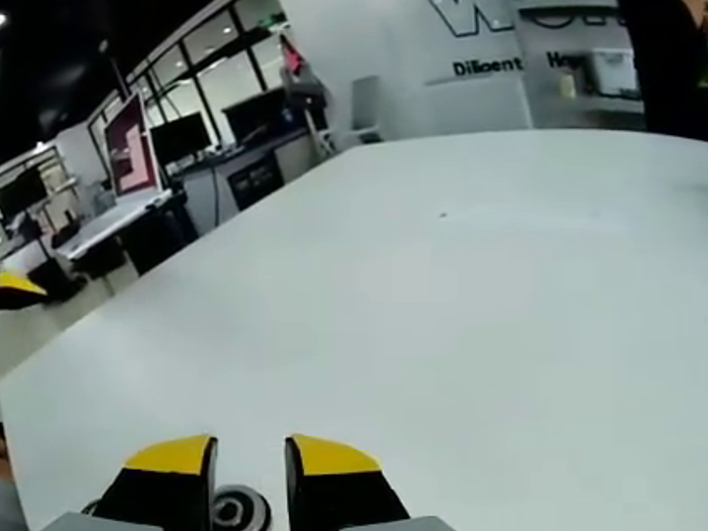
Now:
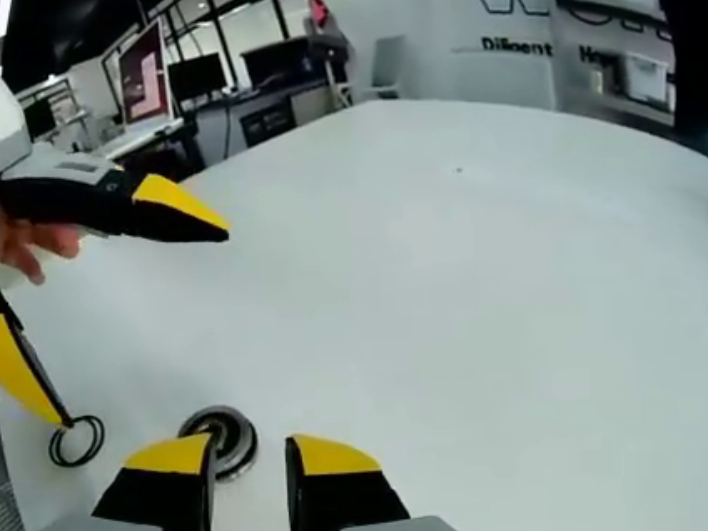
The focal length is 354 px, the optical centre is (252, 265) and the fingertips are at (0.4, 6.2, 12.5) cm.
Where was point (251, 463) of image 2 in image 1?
out of view
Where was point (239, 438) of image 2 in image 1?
[254, 511]
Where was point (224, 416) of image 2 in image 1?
[239, 494]
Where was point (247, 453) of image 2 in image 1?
[263, 526]
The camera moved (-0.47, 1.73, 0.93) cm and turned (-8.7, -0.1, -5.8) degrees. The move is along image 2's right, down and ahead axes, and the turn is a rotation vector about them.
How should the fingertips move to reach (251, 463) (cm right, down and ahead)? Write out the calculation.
Same point in image 1: out of view, so can't triangulate
Depth by eye ~ 16.8 cm
Right of the camera ~ -0.1 cm
Down from the camera ~ 10.6 cm
From the fingertips = (right, down, depth) - fingertips = (-0.1, 10.6, 16.8) - (0.4, 6.2, 12.5) = (-0.5, 4.4, 4.3) cm
Would closing now pinch that exact spot? no
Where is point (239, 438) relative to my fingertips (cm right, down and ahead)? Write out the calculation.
Same point in image 1: (254, 511)
Lens distortion: too large to triangulate
Depth by eye ~ 16.6 cm
Right of the camera ~ -0.6 cm
Down from the camera ~ 8.9 cm
From the fingertips = (right, down, depth) - fingertips = (-0.6, 8.9, 16.6) - (0.4, 6.2, 12.5) = (-1.0, 2.7, 4.1) cm
Would closing now pinch that exact spot? no
